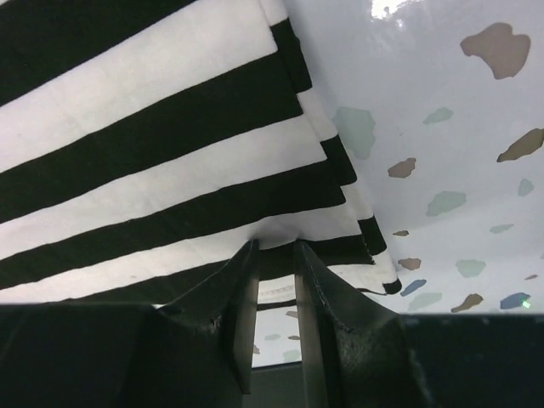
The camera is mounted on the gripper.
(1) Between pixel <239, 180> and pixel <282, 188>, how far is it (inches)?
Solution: 0.6
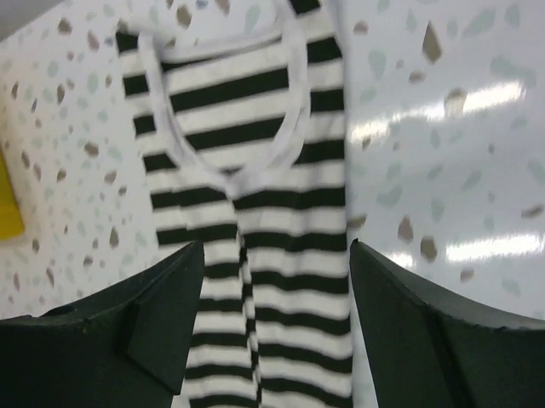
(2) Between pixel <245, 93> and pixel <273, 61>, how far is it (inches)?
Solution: 1.4
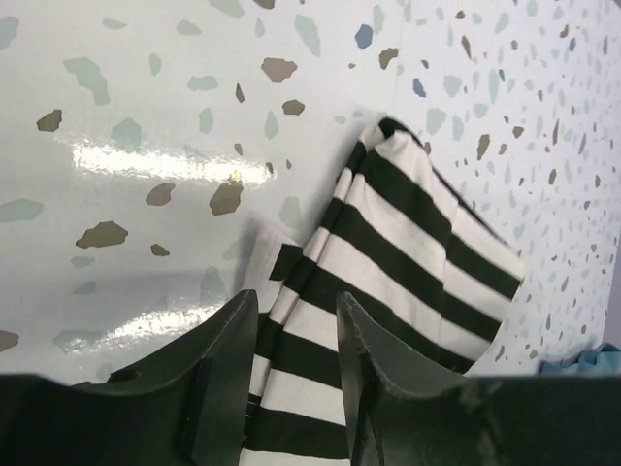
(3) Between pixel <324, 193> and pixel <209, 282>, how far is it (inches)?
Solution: 3.3
